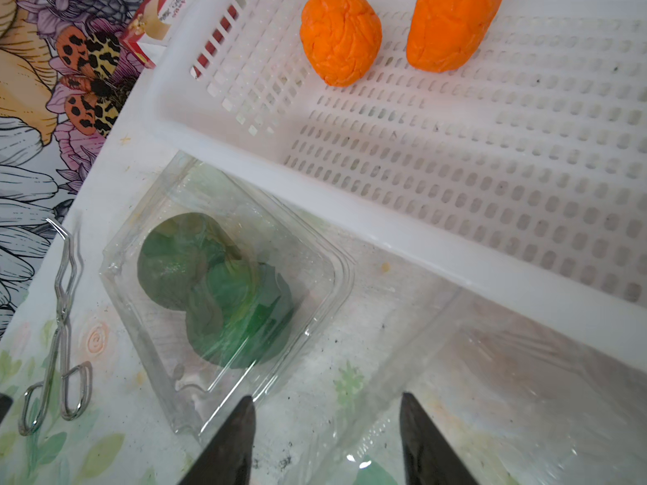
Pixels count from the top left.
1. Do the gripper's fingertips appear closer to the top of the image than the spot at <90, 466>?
Yes.
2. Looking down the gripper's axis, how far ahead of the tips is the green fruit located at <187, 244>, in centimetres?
12.2 cm more.
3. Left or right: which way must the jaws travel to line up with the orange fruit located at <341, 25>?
Right, that's it.
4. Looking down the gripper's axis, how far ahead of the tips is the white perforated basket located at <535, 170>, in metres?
0.124 m.
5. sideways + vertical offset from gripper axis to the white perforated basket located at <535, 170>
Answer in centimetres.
You'd move 13.8 cm right and 4.8 cm up.
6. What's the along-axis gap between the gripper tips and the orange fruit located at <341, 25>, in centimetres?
Around 20.6 cm forward.
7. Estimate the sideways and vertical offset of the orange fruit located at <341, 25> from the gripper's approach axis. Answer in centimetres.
It's 1.1 cm right and 13.6 cm up in the gripper's frame.
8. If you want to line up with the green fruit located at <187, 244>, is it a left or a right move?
Left for the green fruit located at <187, 244>.
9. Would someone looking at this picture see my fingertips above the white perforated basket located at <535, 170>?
No.
